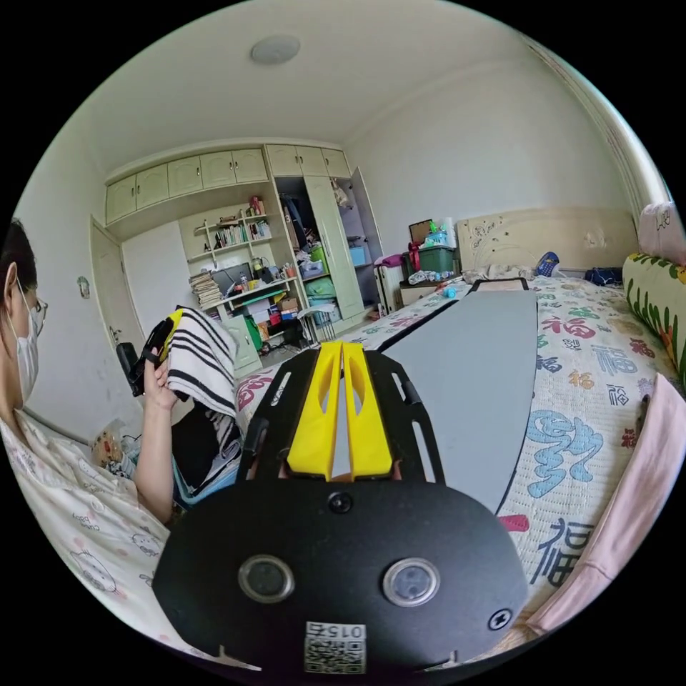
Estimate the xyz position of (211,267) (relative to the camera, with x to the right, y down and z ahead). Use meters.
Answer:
(-1.740, -1.080, 2.261)

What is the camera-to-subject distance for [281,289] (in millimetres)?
2505

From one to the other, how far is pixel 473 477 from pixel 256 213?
3.275m

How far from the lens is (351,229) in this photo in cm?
287.5

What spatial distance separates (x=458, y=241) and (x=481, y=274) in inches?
27.71

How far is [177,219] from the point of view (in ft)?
6.183

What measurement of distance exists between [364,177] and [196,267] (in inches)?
105.93

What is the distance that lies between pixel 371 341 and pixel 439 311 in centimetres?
42.5

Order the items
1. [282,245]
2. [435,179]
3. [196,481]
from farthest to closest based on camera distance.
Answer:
[282,245], [435,179], [196,481]

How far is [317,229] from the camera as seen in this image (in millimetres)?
2428

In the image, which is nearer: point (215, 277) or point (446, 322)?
point (446, 322)

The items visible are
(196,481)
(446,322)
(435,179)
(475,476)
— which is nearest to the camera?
(475,476)

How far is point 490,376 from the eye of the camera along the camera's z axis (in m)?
0.360

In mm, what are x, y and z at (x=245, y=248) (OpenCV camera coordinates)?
(-1331, -1391, 2440)

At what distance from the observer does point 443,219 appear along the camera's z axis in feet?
6.108

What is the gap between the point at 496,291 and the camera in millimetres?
1057

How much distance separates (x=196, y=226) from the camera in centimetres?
205.1

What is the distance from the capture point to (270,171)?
1.904 meters

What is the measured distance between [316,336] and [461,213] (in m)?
2.261

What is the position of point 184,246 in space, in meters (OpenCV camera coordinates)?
(-2.104, -1.363, 2.034)

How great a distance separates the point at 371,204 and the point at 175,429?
324.5 cm

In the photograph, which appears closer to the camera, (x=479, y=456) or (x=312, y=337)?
(x=479, y=456)
